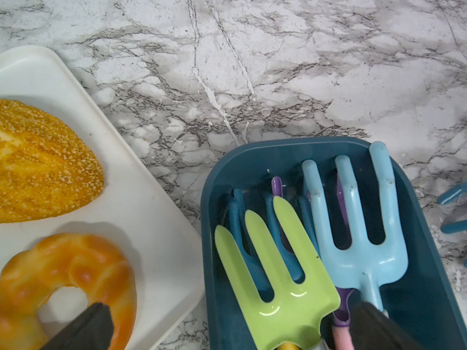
Moving the glazed doughnut at (71, 260) away from the photo's centre by pushing: which side is the pusher on, right or left?
right

Which way should the gripper move sideways to bump into the glazed doughnut at (71, 260), right or left, from the camera's view?
left

